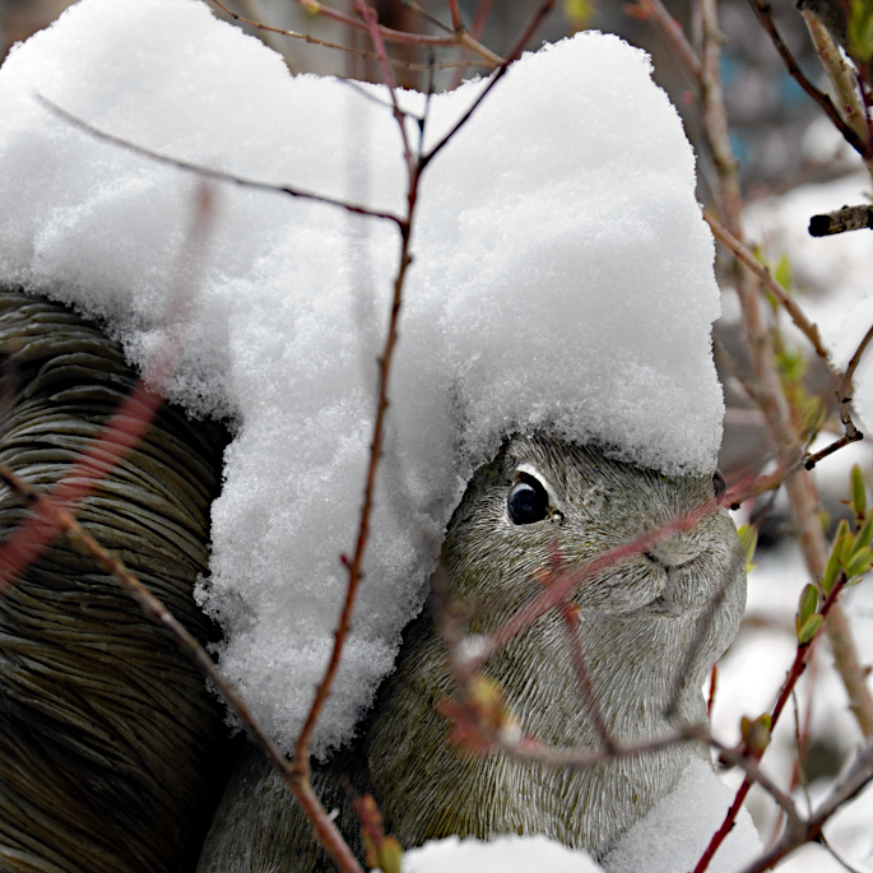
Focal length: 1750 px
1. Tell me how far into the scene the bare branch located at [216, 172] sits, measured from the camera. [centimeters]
About 45.8 cm
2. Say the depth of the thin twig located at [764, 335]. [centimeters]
About 74.7 cm
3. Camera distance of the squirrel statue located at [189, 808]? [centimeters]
About 53.5 cm
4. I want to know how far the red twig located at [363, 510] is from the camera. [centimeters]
About 40.7 cm
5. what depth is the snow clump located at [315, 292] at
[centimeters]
About 51.9 cm
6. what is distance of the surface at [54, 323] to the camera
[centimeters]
About 52.7 cm
